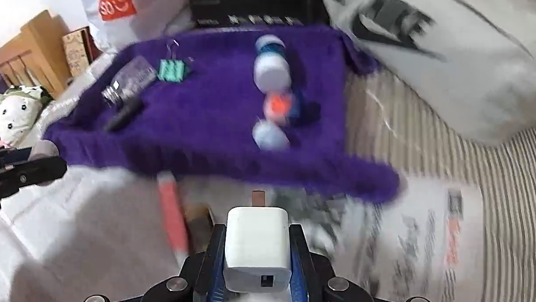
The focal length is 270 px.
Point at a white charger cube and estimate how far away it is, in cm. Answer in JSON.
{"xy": [257, 244], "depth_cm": 10.1}
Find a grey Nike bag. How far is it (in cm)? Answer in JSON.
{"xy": [448, 1], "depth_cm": 16.6}
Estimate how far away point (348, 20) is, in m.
0.296
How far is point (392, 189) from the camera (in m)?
0.180
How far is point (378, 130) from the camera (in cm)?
23.8
